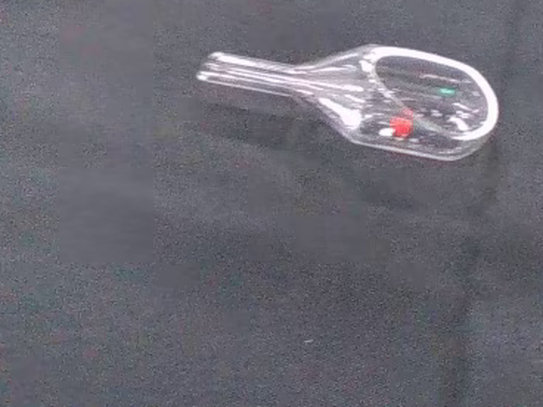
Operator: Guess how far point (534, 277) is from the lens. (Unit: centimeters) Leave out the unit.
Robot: 28.6
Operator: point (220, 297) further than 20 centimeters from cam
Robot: Yes
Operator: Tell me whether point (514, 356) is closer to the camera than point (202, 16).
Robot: Yes
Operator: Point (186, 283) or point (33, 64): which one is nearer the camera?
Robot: point (186, 283)
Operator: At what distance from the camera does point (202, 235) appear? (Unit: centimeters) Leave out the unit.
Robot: 30.4
